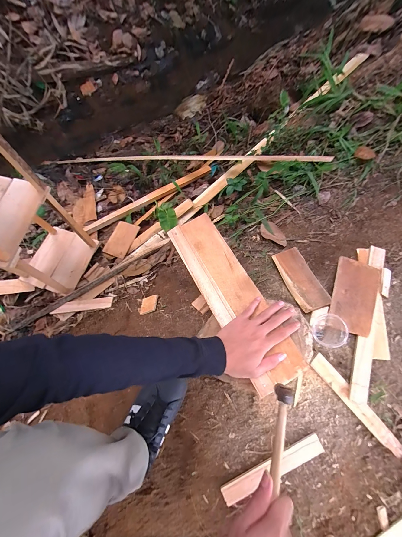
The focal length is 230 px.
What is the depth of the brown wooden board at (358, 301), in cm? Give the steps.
Edge pixels: (366, 265), (350, 333)
Actual size ≈ 17.9 cm
Apparent size = √((366 − 350)² + (333 − 265)²) = 70 px
Depth = focal length × actual size ÷ apparent size = 230 × 17.9 ÷ 70 = 58.8 cm
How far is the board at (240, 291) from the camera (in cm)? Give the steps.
Edge pixels: (191, 221), (285, 384)
Actual size ≈ 40.1 cm
Apparent size = √((285 − 191)² + (384 − 221)²) = 188 px
Depth = focal length × actual size ÷ apparent size = 230 × 40.1 ÷ 188 = 49.1 cm
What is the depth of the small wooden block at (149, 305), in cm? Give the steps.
Edge pixels: (157, 294), (140, 314)
Actual size ≈ 8.3 cm
Apparent size = √((157 − 140)² + (314 − 294)²) = 26 px
Depth = focal length × actual size ÷ apparent size = 230 × 8.3 ÷ 26 = 73.4 cm
